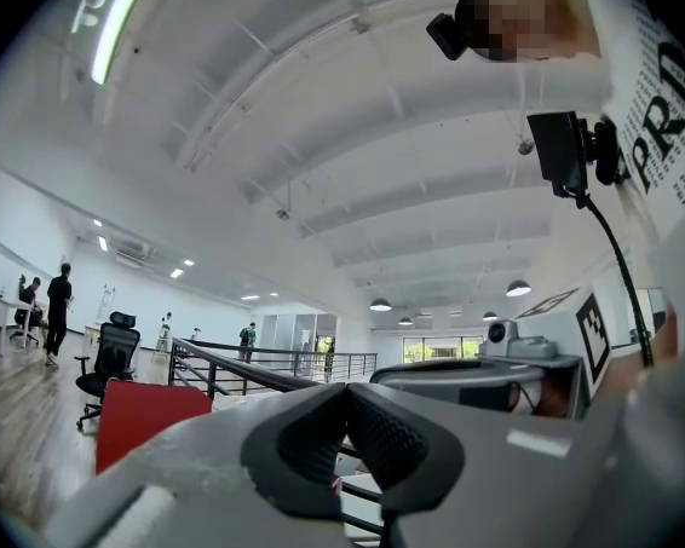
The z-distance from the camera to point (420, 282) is 5376 mm.
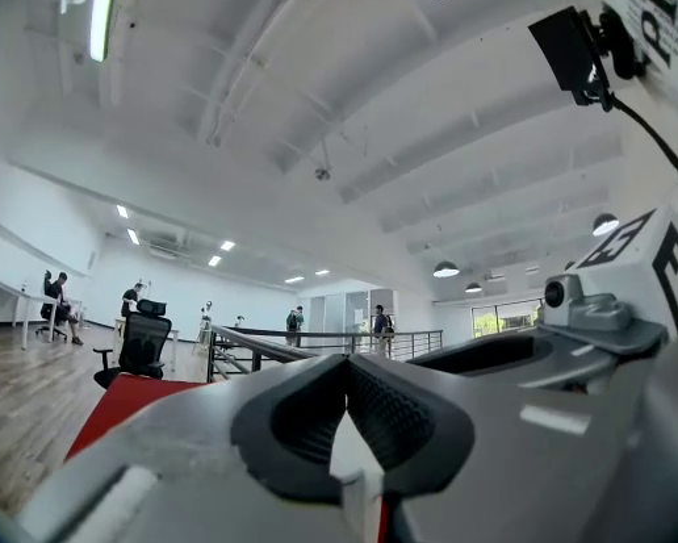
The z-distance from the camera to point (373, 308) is 5288 mm.
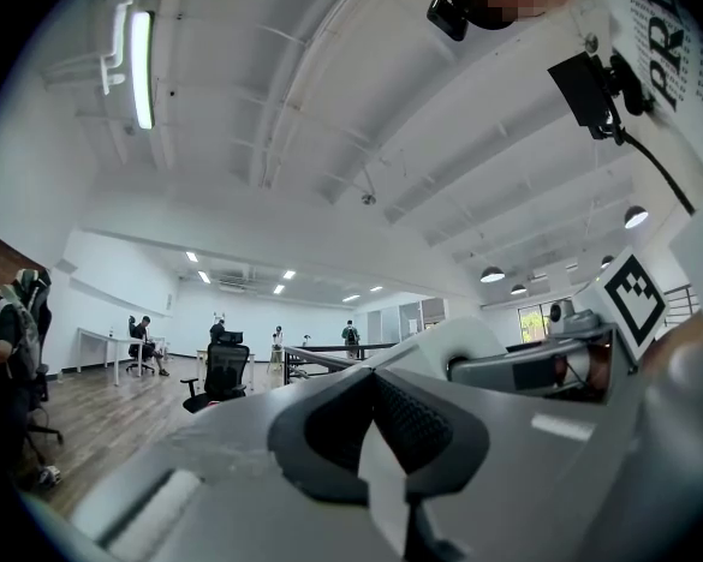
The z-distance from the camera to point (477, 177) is 2485 mm.
